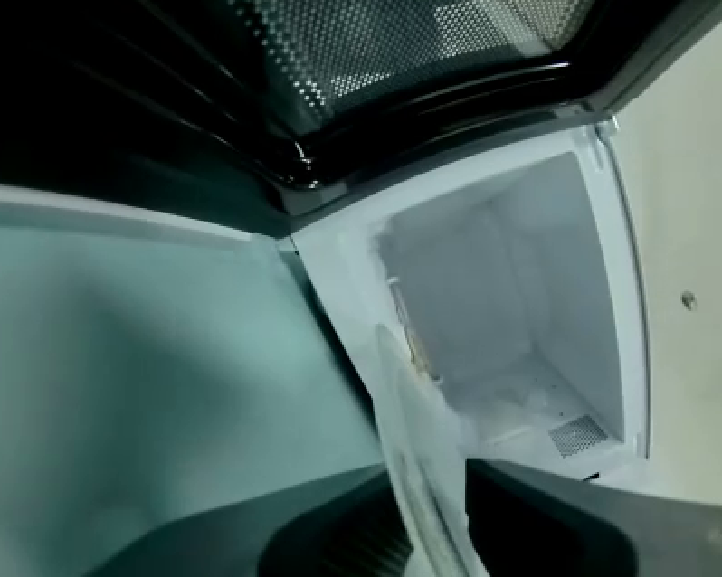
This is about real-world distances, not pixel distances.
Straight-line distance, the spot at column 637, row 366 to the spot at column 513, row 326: 26 centimeters.
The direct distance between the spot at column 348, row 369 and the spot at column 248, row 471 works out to 13 centimeters.
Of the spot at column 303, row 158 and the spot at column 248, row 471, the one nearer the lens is the spot at column 248, row 471.
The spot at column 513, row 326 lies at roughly 41 centimeters from the camera.
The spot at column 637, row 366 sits 15 centimeters from the camera.
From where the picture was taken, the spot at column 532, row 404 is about 29 centimeters away.
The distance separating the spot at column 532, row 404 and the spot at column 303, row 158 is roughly 36 centimeters.
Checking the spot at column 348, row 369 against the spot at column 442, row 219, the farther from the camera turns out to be the spot at column 442, row 219.
